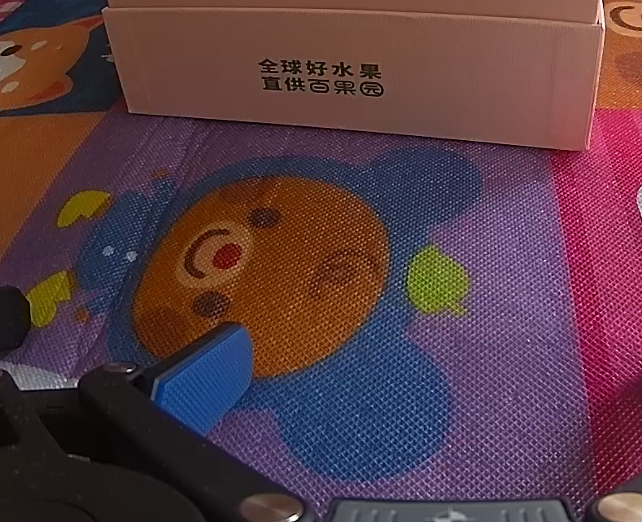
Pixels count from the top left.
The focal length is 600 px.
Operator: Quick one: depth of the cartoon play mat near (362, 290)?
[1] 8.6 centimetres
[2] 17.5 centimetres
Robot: 2
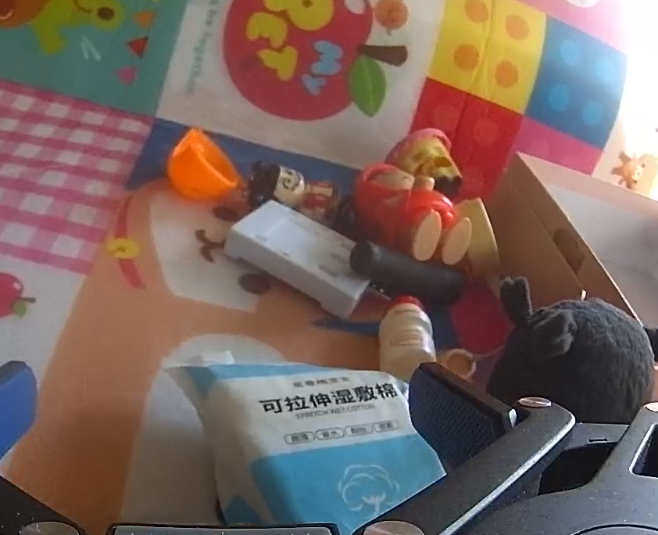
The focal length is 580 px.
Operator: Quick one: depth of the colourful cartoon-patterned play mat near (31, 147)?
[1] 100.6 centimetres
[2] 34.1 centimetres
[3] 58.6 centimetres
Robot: 2
